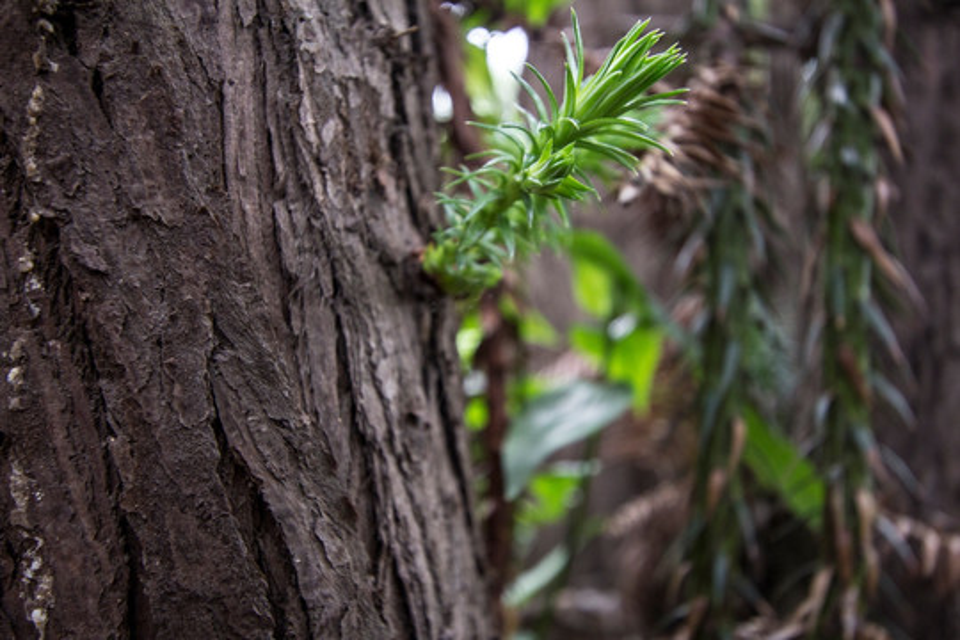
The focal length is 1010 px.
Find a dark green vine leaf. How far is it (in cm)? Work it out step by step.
Location: (559, 425)
Edge pixels: (504, 466), (619, 384)
Span in pixels = √((619 - 504)² + (466 - 384)²) = 141 px
True span ≈ 8.3 cm
Depth = focal length · true span / span in pixels = 1010 · 8.3 / 141 = 59.5 cm
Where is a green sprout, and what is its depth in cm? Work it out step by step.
Location: (548, 162)
Edge pixels: (438, 280), (662, 34)
Span in pixels = √((662 - 438)² + (280 - 34)²) = 333 px
True span ≈ 11.5 cm
Depth = focal length · true span / span in pixels = 1010 · 11.5 / 333 = 34.9 cm
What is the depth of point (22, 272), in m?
0.333
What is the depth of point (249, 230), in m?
0.345
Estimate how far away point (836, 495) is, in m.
0.504
